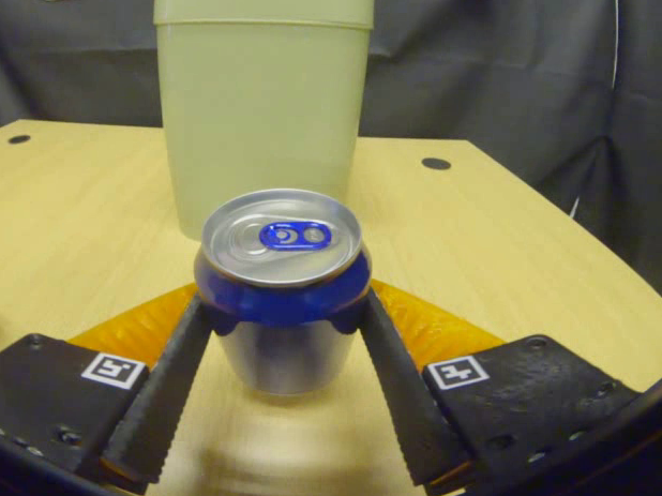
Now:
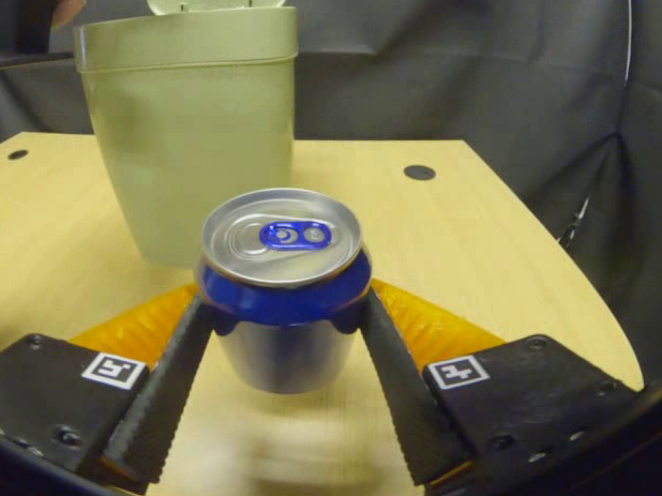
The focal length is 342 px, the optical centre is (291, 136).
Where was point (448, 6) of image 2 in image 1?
[457, 16]
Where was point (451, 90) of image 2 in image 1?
[457, 93]
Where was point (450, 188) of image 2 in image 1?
[464, 178]
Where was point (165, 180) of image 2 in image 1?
[229, 141]
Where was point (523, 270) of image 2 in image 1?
[547, 240]
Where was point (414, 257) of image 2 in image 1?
[450, 231]
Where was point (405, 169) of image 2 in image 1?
[422, 161]
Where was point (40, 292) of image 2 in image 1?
[57, 273]
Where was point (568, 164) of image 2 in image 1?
[561, 165]
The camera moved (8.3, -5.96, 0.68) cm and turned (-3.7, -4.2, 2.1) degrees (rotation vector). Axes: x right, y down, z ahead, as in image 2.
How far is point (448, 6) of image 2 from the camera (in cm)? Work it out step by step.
Match in image 1: (457, 16)
Lens distortion: too large to triangulate
Depth ~ 57.9 cm
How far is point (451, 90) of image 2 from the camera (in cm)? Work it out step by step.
Match in image 1: (457, 93)
Lens distortion: too large to triangulate
Depth ~ 65.4 cm
